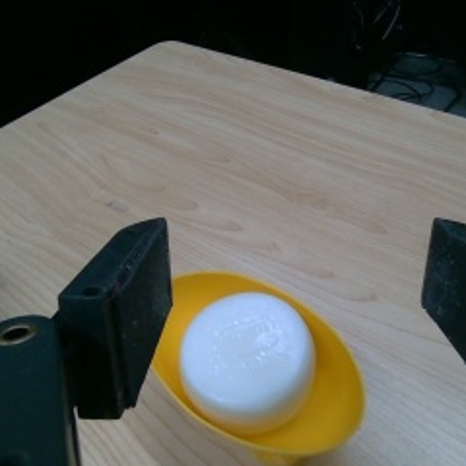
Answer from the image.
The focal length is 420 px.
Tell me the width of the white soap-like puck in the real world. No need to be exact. 61 mm
